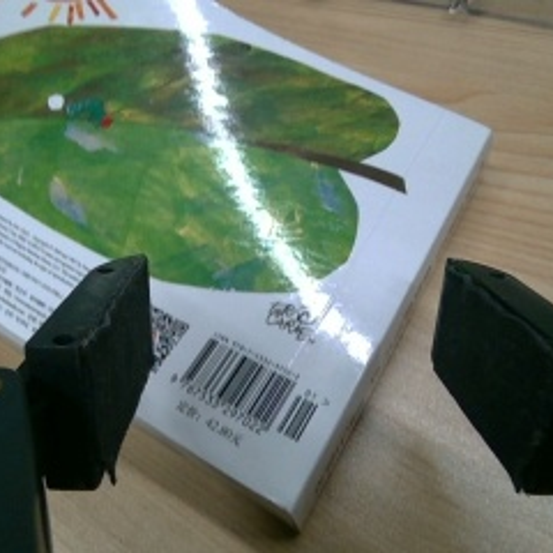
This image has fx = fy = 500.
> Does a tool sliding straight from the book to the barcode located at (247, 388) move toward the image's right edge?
Yes
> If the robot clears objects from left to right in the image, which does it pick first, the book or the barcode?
The book
